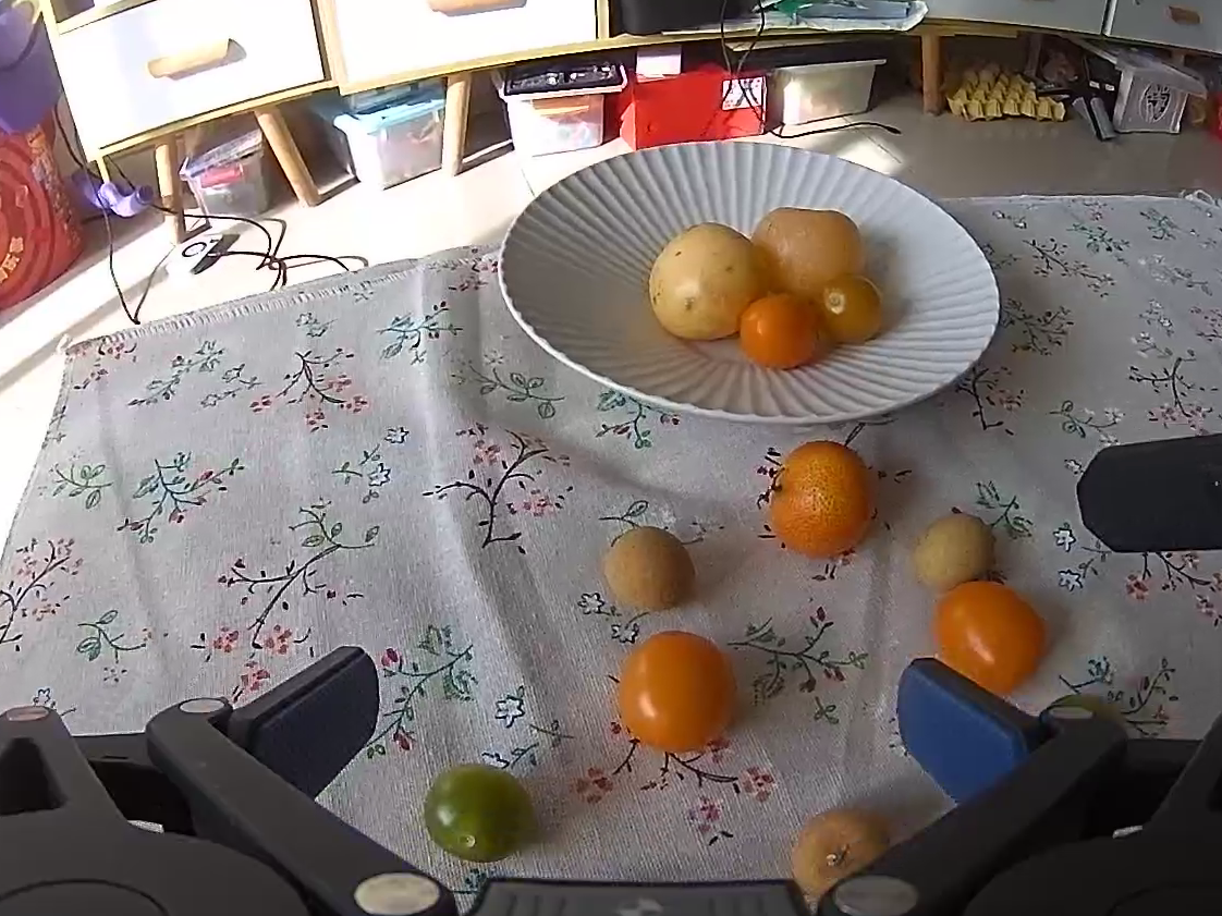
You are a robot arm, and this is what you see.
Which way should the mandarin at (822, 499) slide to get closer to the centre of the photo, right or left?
left
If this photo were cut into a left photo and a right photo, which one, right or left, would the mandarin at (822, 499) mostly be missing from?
left
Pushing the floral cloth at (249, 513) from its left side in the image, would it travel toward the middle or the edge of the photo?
the middle
